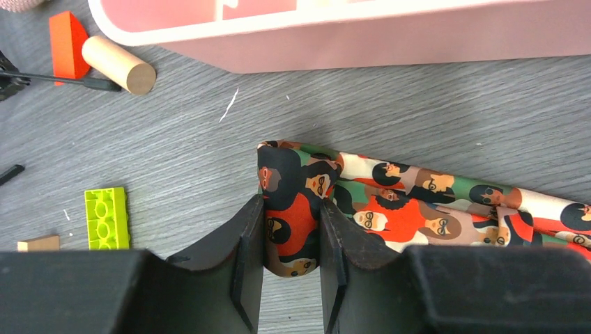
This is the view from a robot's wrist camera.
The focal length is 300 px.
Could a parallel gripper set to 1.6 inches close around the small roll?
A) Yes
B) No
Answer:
A
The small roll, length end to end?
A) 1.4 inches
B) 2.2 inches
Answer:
B
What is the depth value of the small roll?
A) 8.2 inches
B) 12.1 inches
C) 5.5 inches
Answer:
A
